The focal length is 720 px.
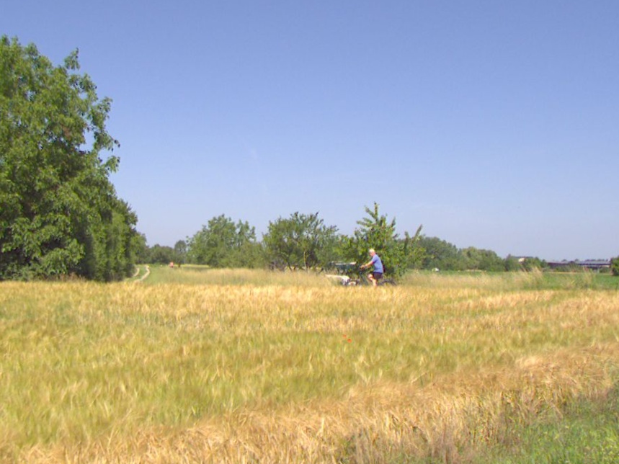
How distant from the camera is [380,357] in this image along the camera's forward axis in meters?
10.9

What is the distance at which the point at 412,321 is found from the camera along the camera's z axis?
1608 centimetres

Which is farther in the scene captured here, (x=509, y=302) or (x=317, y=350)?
(x=509, y=302)

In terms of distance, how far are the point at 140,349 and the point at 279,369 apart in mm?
2975

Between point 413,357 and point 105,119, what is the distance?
78.3 ft

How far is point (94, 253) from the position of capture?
38.9 m

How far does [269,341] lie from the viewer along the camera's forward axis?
42.6ft

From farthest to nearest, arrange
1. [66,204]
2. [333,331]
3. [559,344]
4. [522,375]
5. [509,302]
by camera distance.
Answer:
[66,204], [509,302], [333,331], [559,344], [522,375]

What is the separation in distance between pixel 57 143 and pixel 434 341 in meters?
21.2

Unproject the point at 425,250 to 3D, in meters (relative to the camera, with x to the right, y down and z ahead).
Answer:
(6.19, 1.00, 40.63)

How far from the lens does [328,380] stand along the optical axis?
28.1ft

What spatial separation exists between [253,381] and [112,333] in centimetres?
532

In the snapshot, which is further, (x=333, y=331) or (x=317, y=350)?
(x=333, y=331)

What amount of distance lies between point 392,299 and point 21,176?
15.9 m

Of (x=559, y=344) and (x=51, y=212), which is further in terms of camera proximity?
(x=51, y=212)

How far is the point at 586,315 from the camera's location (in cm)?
1659

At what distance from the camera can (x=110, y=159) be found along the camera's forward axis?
95.7 ft

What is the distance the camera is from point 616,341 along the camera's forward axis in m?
11.2

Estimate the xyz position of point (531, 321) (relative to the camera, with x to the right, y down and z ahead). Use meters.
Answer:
(4.63, 1.86, 16.03)

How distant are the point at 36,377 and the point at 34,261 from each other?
19510mm

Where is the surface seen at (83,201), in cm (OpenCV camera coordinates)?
(-936, -126, 2881)

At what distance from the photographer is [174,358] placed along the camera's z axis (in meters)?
10.9

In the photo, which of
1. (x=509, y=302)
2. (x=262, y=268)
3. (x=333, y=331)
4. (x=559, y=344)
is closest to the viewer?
(x=559, y=344)
